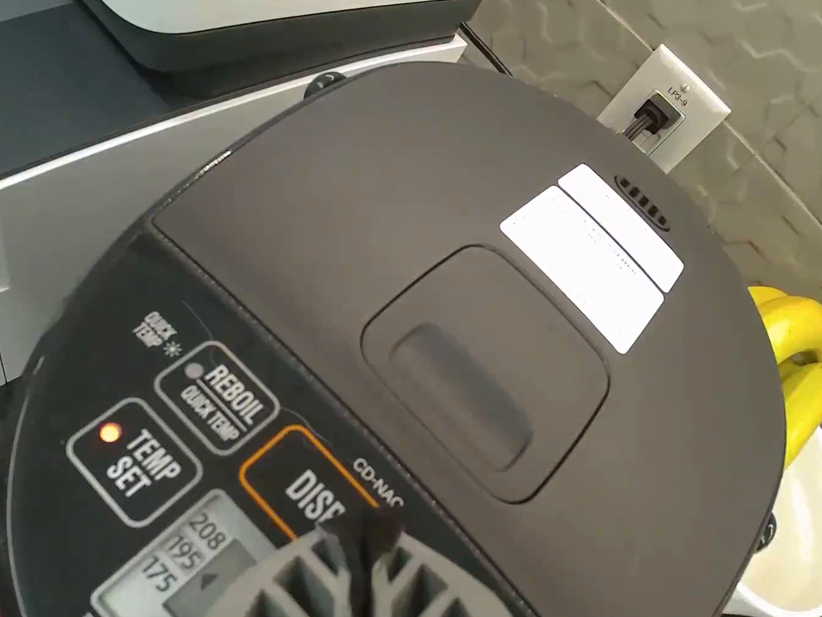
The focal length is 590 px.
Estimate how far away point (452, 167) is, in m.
0.18
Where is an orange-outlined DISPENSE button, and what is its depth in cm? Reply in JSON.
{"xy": [293, 477], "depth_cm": 12.1}
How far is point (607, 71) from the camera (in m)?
0.46
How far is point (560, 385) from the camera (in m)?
0.15
